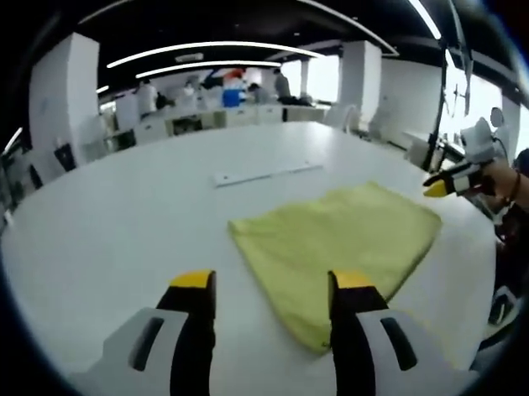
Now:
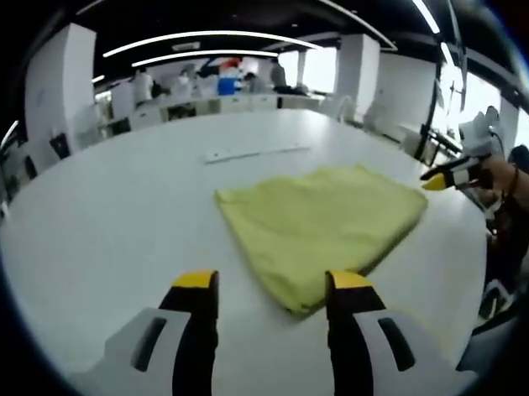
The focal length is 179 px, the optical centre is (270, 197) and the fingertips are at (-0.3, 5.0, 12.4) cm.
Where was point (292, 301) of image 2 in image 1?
[312, 339]
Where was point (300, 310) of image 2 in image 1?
[319, 348]
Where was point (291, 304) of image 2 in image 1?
[311, 343]
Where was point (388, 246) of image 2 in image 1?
[406, 272]
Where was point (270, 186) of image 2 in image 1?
[286, 214]
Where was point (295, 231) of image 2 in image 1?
[314, 264]
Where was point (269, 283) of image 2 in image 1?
[290, 323]
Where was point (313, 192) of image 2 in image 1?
[330, 218]
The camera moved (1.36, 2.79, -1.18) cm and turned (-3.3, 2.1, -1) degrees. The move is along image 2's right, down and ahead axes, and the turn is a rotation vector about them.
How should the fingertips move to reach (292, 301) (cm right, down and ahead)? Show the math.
In image 1: (312, 339)
Lens distortion: too large to triangulate
Depth ≈ 13.7 cm
Right of the camera ≈ 2.0 cm
Down from the camera ≈ 9.2 cm
From the fingertips = (right, down, depth) − fingertips = (2.0, 9.2, 13.7) − (-0.3, 5.0, 12.4) = (2.3, 4.2, 1.3) cm
Between the fingers? no
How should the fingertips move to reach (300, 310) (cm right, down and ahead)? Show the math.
In image 1: (319, 348)
Lens distortion: too large to triangulate
Depth ≈ 13.5 cm
Right of the camera ≈ 2.7 cm
Down from the camera ≈ 10.1 cm
From the fingertips = (right, down, depth) − fingertips = (2.7, 10.1, 13.5) − (-0.3, 5.0, 12.4) = (3.0, 5.1, 1.1) cm
Between the fingers? no
